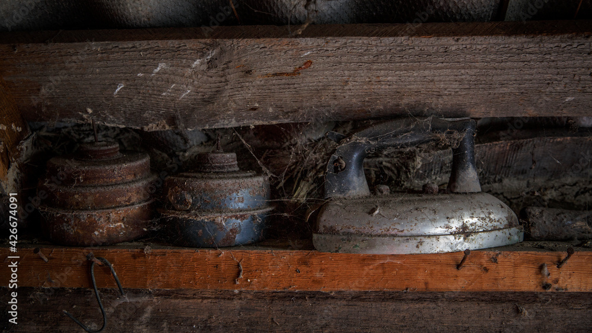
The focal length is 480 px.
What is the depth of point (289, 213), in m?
0.57
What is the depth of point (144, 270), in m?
0.50
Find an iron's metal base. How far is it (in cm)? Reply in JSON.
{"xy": [415, 242], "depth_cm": 46.4}
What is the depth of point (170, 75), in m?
0.49
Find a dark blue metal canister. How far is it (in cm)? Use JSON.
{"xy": [216, 204], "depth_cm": 49.2}
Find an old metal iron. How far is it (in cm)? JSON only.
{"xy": [410, 210], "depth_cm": 47.8}
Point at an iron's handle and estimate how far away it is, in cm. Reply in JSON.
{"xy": [399, 136], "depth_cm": 51.8}
